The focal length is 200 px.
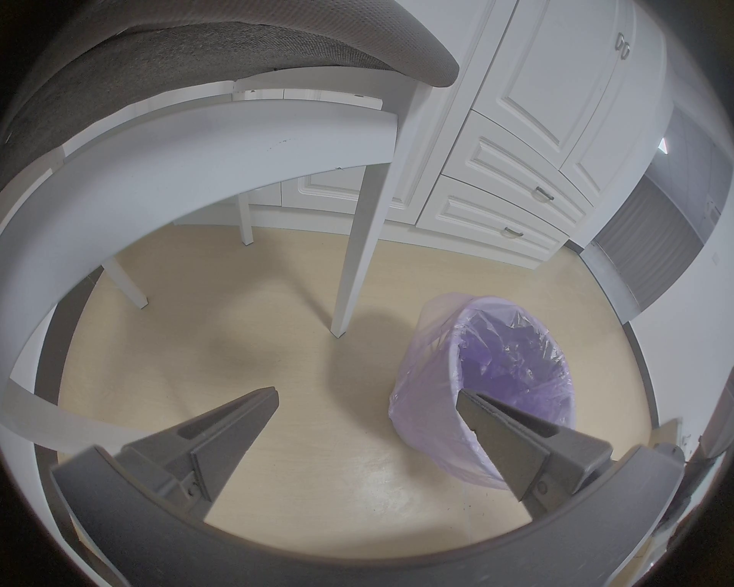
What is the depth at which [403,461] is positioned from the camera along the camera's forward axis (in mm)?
293

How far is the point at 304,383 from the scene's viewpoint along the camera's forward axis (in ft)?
1.121

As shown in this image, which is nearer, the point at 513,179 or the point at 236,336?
the point at 236,336

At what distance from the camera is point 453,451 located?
0.469 ft

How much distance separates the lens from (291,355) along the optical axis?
14.39 inches

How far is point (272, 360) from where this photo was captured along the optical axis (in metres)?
0.350

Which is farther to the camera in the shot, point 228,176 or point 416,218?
point 416,218

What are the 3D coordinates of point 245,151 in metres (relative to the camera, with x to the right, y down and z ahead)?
(-0.048, -0.057, 0.061)

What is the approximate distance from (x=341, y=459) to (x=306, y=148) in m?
0.407

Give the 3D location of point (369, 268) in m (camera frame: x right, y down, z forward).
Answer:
(0.012, -0.073, 0.561)

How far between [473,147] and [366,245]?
1.478ft

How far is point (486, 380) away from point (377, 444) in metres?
0.221

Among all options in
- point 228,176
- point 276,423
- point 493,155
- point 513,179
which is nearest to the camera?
point 228,176

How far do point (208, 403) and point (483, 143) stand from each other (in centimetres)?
82.5

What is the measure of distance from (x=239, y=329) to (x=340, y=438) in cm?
28.9

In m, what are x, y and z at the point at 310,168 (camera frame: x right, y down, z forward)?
(-0.029, -0.067, 0.093)

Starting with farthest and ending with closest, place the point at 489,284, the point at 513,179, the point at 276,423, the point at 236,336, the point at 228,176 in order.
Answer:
the point at 489,284 → the point at 513,179 → the point at 236,336 → the point at 276,423 → the point at 228,176

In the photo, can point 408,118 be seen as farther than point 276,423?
No

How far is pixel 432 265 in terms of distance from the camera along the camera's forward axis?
64.1cm

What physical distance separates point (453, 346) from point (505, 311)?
131mm

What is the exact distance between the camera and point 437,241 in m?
0.675

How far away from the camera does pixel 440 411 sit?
15.6cm

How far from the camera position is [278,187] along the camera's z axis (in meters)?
0.452
